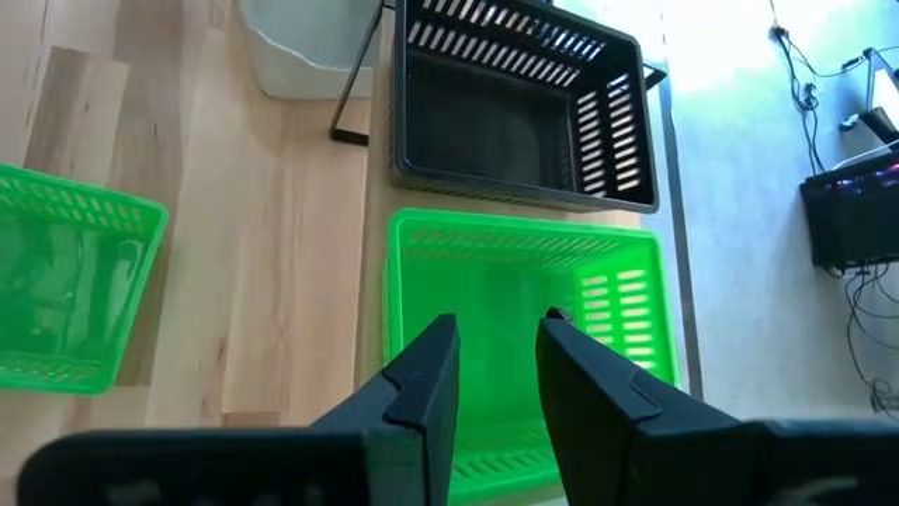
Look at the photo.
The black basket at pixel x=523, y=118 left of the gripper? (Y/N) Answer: N
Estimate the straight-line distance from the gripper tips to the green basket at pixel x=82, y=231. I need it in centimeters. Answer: Close to 32.2 centimeters.
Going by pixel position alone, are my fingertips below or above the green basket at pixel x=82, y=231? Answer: In the image, the fingertips are below the green basket at pixel x=82, y=231.
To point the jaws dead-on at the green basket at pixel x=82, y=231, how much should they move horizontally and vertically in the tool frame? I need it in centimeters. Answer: Go 25.9 centimeters left and 3.5 centimeters down.
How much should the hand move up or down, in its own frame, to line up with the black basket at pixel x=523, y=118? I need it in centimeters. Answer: Shift 3.4 centimeters up.
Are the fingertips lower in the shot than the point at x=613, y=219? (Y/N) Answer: Y.
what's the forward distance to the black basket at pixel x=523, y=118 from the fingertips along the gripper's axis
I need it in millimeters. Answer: Roughly 217 millimeters ahead of the tips.
